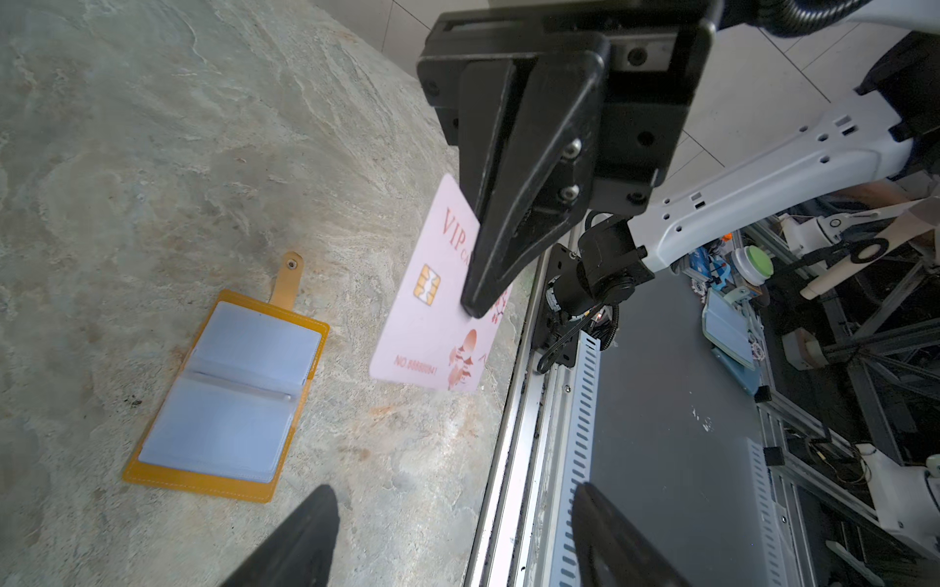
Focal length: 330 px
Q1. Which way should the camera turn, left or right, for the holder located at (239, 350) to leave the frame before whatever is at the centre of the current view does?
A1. right

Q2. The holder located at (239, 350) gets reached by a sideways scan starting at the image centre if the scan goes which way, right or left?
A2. left

